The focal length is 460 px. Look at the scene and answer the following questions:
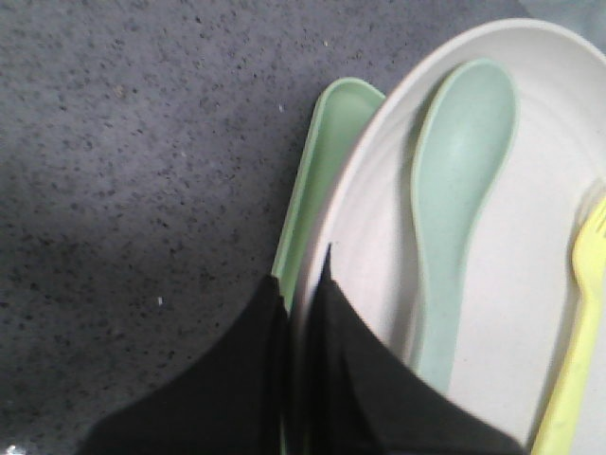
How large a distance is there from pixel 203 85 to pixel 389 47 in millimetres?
163

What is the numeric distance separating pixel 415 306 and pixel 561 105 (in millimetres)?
110

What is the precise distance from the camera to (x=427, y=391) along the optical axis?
0.237ft

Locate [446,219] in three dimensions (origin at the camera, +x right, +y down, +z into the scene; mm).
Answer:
(55, 5, 179)

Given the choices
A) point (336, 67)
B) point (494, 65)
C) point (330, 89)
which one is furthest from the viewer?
point (336, 67)

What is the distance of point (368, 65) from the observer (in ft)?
1.05

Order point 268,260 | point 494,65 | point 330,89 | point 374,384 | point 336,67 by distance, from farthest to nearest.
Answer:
point 336,67, point 330,89, point 268,260, point 494,65, point 374,384

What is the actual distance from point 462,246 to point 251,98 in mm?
137

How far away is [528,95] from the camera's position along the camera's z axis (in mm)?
194

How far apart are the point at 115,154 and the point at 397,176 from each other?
121mm

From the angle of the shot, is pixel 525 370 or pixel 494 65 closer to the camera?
pixel 494 65

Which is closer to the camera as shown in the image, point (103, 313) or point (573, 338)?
point (103, 313)

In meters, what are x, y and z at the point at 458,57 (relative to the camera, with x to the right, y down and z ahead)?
(0.052, -0.050, 0.157)

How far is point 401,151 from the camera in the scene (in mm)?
168

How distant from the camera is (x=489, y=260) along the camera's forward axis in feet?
0.64

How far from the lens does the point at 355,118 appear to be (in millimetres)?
296

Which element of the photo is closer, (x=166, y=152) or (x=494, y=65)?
(x=494, y=65)

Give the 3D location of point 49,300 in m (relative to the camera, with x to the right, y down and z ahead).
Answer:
(-0.096, 0.035, 0.176)

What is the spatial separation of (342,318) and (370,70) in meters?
0.26

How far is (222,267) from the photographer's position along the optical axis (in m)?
0.22

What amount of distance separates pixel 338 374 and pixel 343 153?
0.21 m

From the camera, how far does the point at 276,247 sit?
9.57 inches

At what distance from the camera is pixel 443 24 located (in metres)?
0.39
